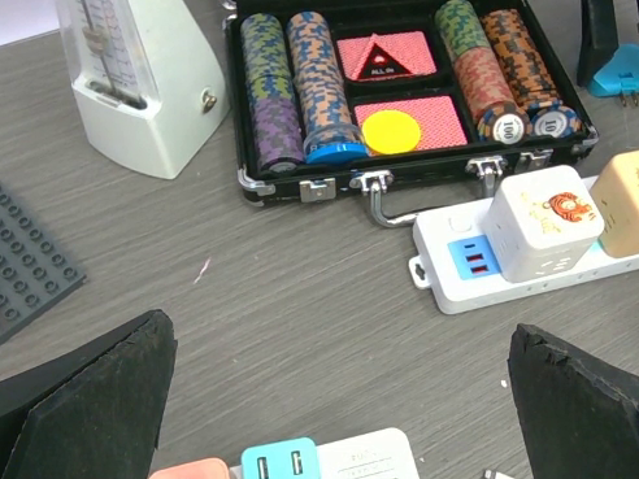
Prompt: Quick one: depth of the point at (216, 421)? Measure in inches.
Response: 15.0 in

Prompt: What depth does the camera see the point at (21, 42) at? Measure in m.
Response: 0.588 m

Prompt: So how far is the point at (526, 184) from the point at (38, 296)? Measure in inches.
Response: 14.1 in

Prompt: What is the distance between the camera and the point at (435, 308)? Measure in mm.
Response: 420 mm

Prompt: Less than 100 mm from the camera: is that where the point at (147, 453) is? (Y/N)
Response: N

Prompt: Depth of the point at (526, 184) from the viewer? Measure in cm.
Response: 36.9 cm

